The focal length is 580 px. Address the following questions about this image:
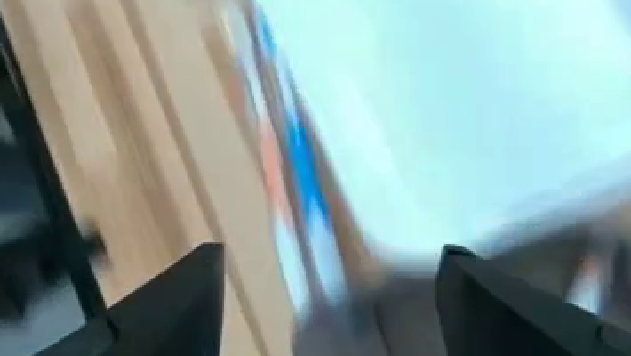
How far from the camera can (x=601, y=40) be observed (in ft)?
0.855

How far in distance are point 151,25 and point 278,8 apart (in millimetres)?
151

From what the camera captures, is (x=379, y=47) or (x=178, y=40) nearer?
(x=379, y=47)

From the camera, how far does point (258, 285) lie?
0.330 m

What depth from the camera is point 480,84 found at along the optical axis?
10.93 inches

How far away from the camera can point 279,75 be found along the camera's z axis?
311mm

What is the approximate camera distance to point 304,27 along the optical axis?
22.7 centimetres

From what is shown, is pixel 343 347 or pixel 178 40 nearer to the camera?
pixel 343 347

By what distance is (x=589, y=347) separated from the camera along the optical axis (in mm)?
69

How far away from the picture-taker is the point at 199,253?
0.099 meters

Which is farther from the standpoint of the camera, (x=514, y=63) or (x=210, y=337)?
(x=514, y=63)

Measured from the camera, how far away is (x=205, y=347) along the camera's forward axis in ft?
0.288

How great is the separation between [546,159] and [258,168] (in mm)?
149

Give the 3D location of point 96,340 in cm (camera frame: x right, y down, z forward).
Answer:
(-2.5, 1.9, 6.5)

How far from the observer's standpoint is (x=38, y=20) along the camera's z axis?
0.383m

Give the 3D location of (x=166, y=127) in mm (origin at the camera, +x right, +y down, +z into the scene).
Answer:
(-92, -31, 348)

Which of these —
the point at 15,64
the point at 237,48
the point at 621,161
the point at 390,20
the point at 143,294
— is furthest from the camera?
the point at 15,64

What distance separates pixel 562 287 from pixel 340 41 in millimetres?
160

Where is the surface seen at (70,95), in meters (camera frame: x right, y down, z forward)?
(-0.165, -0.056, 0.375)

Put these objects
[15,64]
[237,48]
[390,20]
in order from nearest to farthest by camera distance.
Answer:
[390,20], [237,48], [15,64]

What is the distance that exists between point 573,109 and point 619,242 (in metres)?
0.062

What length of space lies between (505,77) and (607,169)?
60mm

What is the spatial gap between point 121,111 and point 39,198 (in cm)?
9.2
